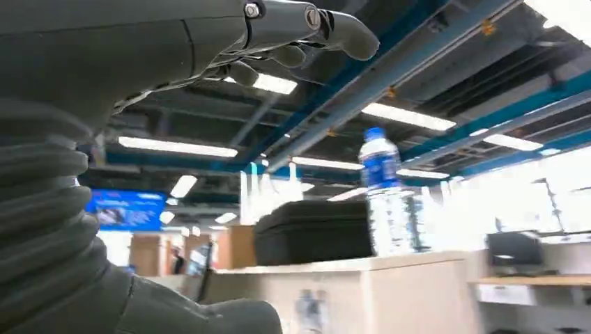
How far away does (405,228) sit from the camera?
46.2 cm
